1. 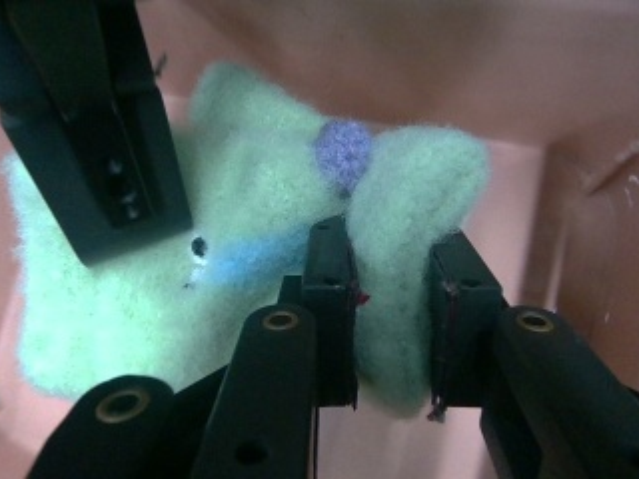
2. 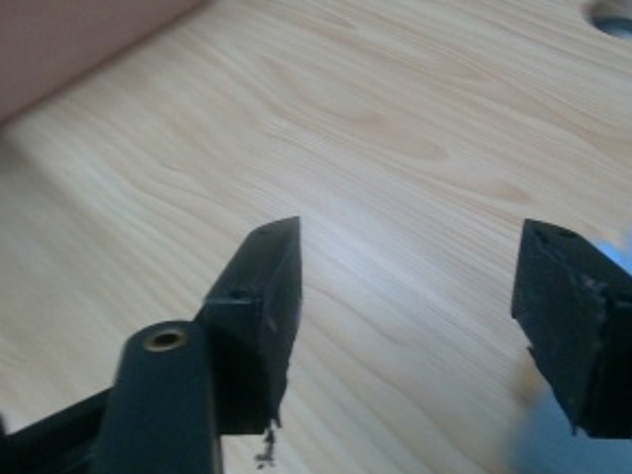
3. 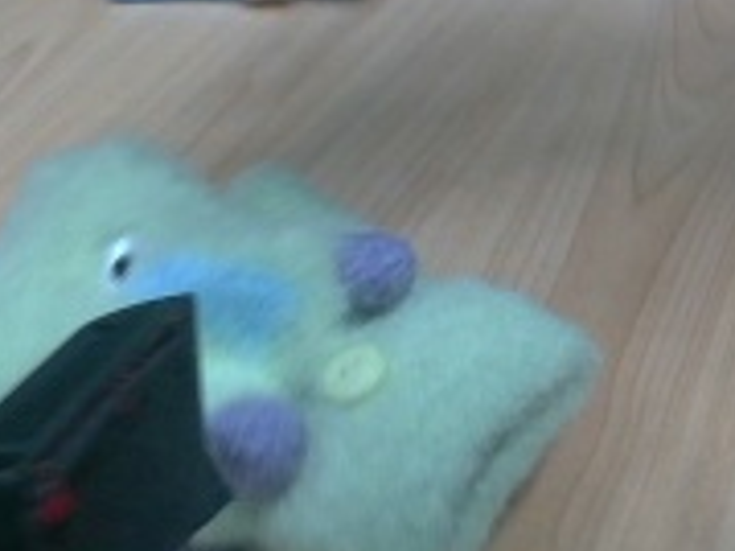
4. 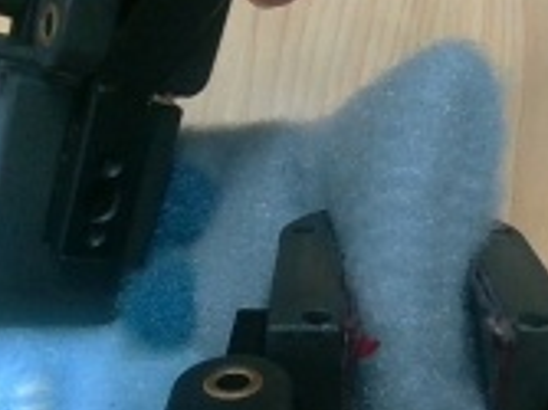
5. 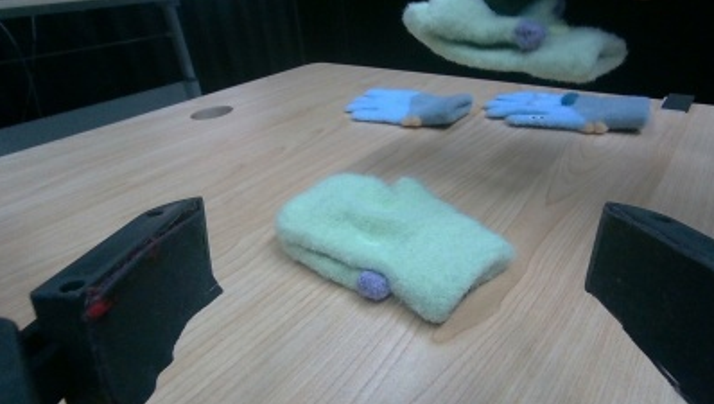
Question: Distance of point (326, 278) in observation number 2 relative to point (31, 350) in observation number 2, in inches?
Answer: 5.3 inches.

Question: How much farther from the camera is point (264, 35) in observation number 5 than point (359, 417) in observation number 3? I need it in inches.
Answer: 61.1 inches.

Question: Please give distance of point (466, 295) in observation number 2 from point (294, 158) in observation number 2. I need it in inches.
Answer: 4.7 inches.

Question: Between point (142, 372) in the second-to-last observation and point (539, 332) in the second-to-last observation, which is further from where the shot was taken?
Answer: Point (142, 372) in the second-to-last observation.

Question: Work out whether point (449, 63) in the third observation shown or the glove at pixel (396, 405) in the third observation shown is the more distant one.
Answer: Point (449, 63) in the third observation shown.

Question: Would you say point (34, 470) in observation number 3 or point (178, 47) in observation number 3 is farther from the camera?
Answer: Point (178, 47) in observation number 3.

